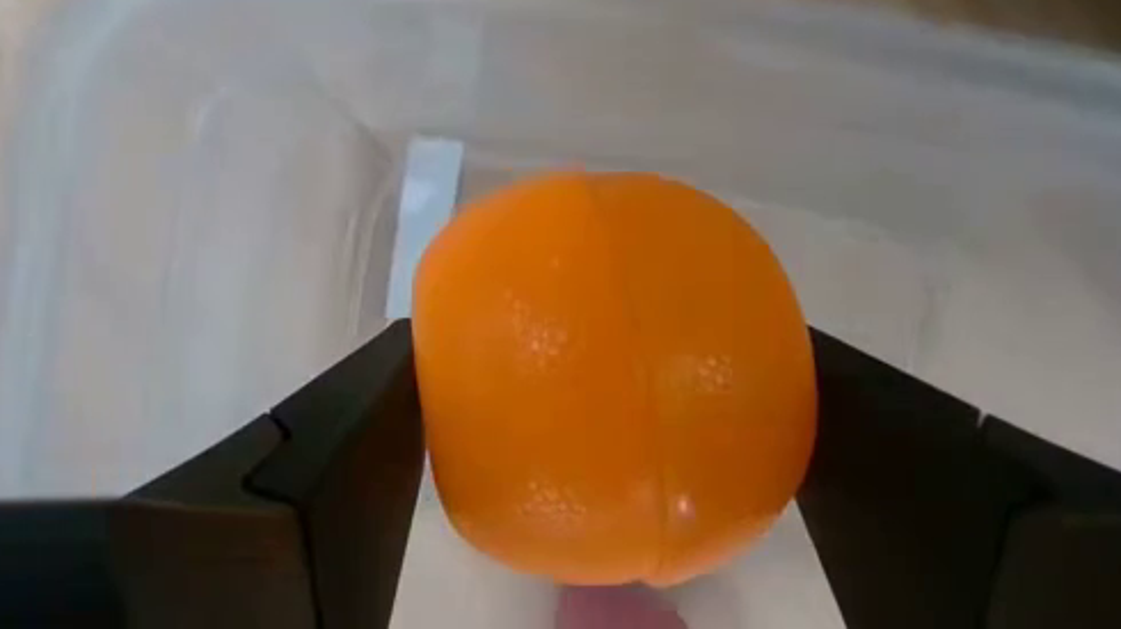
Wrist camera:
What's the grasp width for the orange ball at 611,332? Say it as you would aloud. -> Four centimetres
